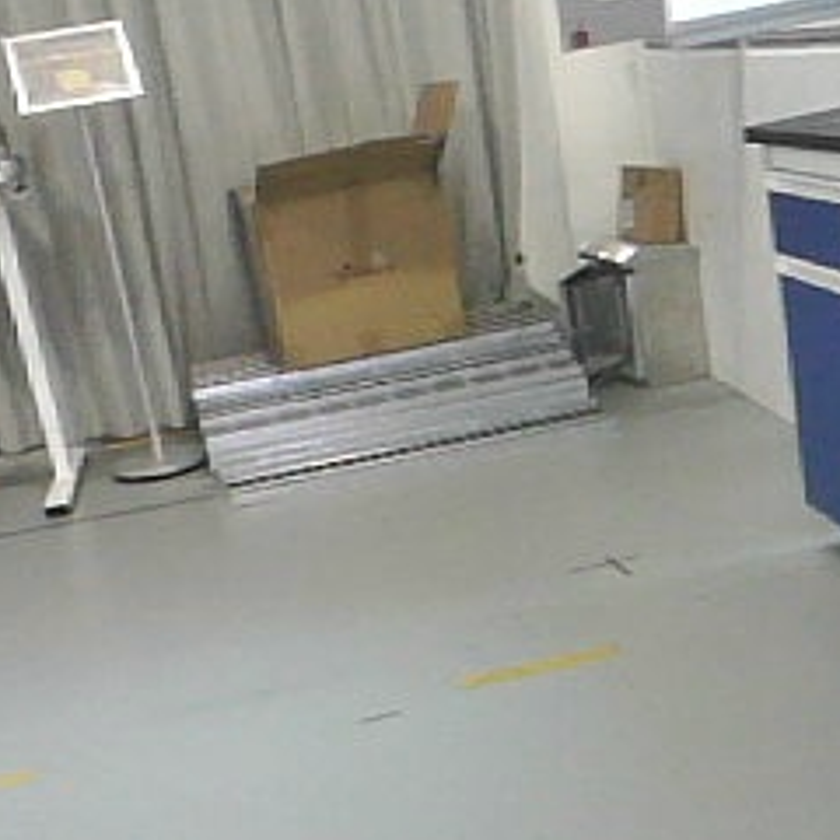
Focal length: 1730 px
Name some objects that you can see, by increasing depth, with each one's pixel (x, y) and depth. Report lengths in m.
stack of metal panels: [260, 421], 4.306 m
cardboard box: [355, 246], 4.380 m
cardboard box: [649, 208], 4.483 m

